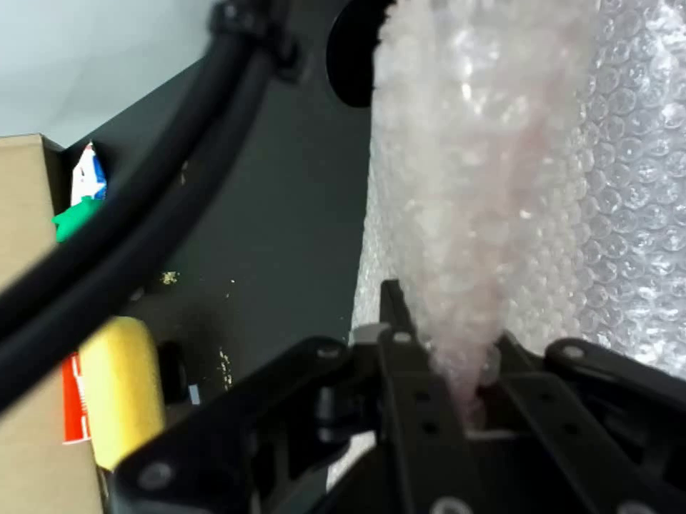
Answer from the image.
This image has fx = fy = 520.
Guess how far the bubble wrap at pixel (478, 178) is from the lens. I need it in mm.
142 millimeters.
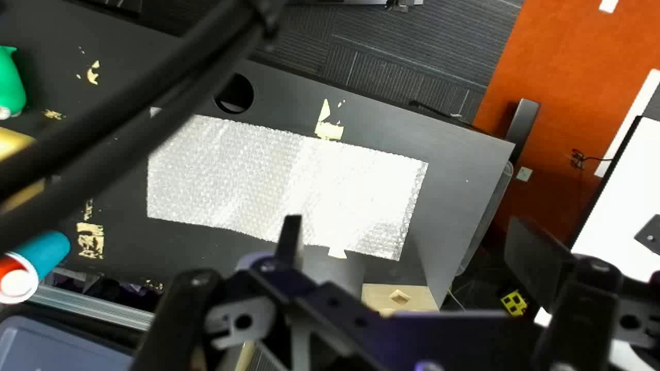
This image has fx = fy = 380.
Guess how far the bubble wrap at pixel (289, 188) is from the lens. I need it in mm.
728 millimeters.
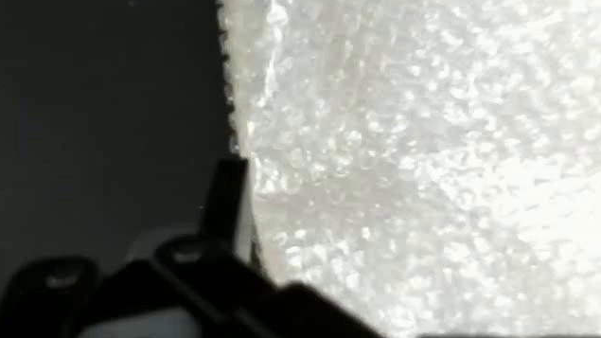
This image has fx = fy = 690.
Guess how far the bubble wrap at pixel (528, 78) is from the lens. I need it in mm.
332 millimeters.
